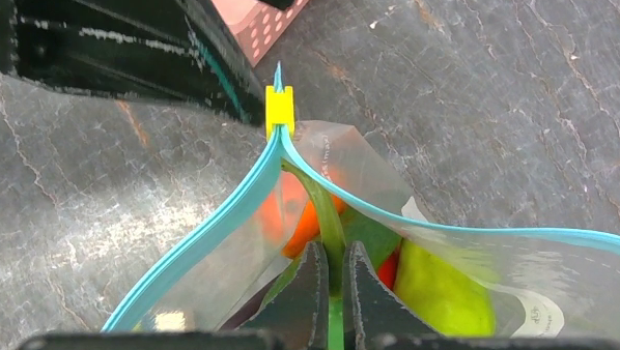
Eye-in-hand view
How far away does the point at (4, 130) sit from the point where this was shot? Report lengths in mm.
Somewhere near 373 millimetres.
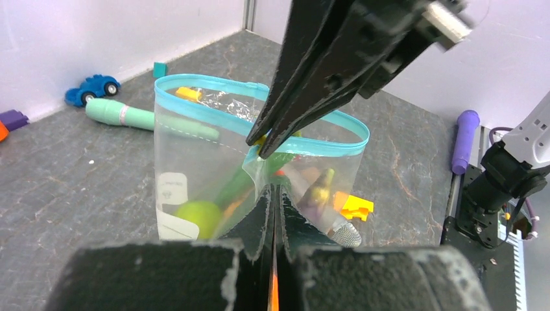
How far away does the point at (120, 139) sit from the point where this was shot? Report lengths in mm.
Somewhere near 499 millimetres.
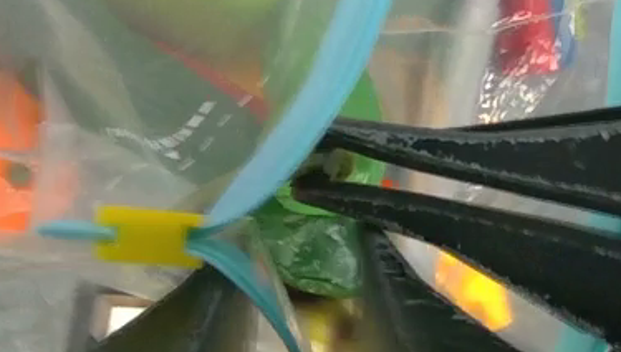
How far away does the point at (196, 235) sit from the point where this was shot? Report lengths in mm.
Somewhere near 115 millimetres.
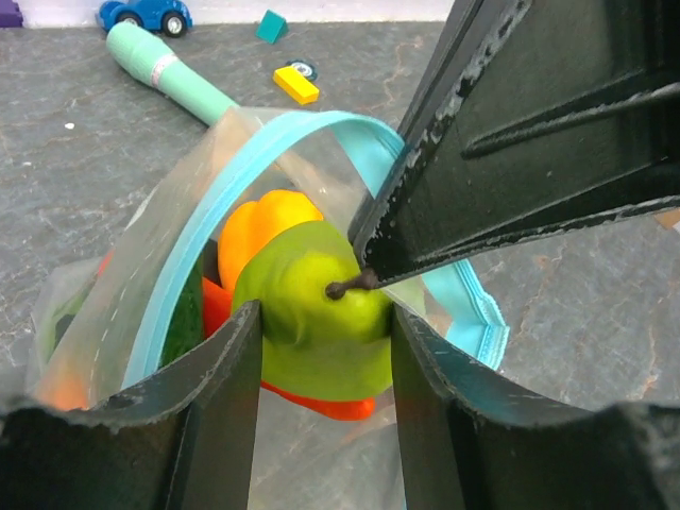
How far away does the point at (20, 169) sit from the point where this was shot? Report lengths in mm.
Somewhere near 361 millimetres.
